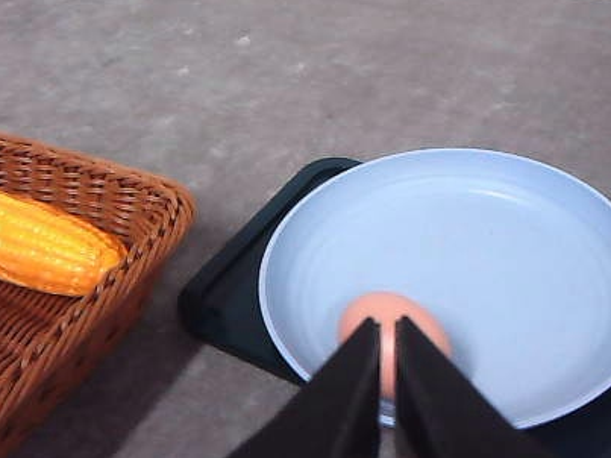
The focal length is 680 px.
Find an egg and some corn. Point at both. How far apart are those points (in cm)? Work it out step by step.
Egg: pixel (387, 307), depth ≈ 31.3 cm
Corn: pixel (26, 243), depth ≈ 35.8 cm
Difference across the image ≈ 18.9 cm
Depth difference = 35.8 - 31.3 = 4.5 cm
Total distance = √(difference across the image² + depth difference²) = √(18.9² + 4.5²) = 19.4 cm
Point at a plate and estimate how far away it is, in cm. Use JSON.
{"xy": [534, 273], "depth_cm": 37.5}
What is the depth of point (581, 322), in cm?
34.7
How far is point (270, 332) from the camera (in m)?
0.326
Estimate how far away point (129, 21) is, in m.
0.701
